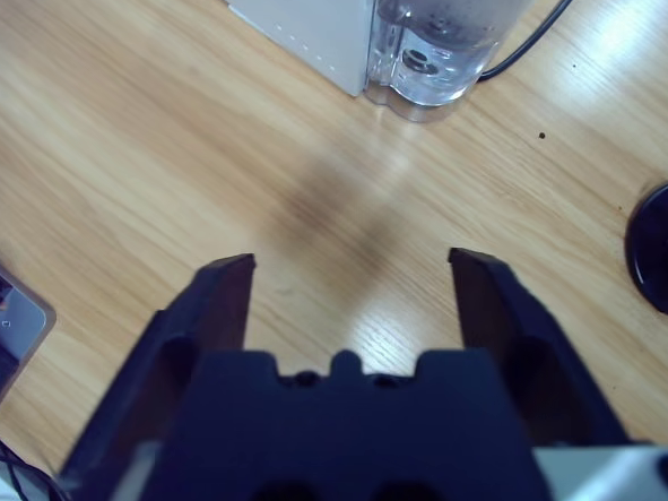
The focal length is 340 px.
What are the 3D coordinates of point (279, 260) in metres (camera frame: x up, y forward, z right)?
(-0.008, 0.260, -0.042)

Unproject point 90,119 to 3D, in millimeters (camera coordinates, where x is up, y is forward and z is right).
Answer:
(102, 274, -190)

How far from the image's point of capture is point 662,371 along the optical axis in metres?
0.244

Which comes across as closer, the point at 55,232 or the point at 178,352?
the point at 178,352

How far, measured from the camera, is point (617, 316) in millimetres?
249

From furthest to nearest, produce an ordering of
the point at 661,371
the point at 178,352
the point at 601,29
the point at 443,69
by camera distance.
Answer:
the point at 601,29, the point at 661,371, the point at 443,69, the point at 178,352

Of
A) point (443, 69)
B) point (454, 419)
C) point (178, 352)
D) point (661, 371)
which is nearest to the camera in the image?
point (454, 419)

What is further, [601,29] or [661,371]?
[601,29]

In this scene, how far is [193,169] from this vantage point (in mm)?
268

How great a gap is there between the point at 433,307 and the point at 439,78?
157 mm

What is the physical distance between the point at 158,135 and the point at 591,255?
0.349 m

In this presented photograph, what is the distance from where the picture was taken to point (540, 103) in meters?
0.266

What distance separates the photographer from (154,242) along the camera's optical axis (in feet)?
0.863

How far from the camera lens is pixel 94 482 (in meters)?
0.047

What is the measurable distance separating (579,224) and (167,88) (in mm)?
338

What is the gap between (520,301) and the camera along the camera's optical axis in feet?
0.272

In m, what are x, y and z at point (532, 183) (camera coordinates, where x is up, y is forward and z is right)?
(0.052, 0.261, 0.155)

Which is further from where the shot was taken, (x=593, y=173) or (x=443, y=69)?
(x=593, y=173)

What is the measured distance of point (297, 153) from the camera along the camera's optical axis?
10.52 inches

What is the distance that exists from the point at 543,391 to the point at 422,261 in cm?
18.9

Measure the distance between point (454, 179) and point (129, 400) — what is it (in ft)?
0.836

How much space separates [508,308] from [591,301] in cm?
23.2

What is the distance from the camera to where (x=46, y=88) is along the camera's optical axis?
27.7 cm
